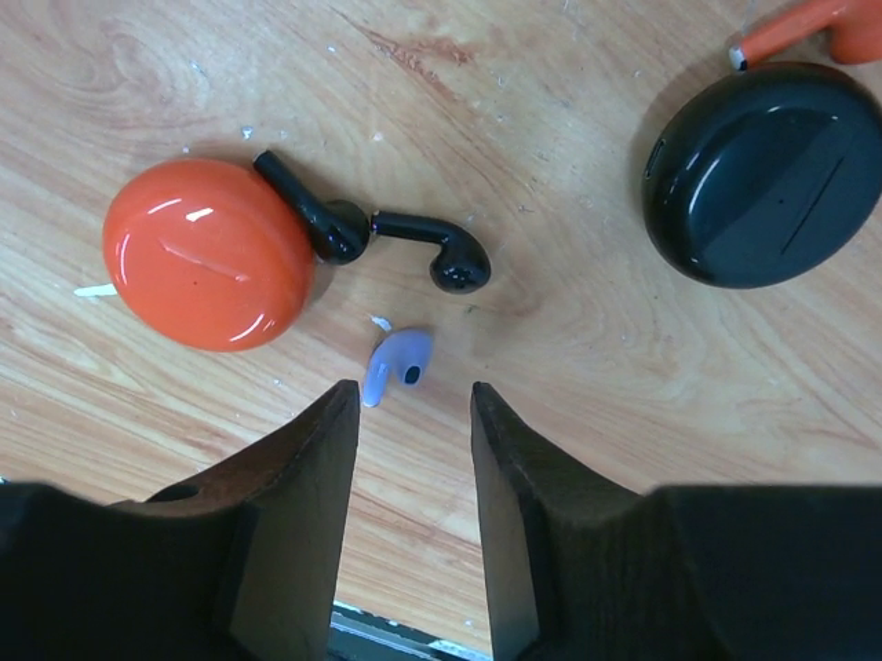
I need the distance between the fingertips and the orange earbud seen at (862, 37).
The fingertips are 13 centimeters from the orange earbud seen at (862, 37).
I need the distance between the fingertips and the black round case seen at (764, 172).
The fingertips are 10 centimeters from the black round case.
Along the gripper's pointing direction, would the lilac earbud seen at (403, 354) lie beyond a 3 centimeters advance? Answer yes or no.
No
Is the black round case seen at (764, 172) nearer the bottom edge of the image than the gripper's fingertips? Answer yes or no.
No.
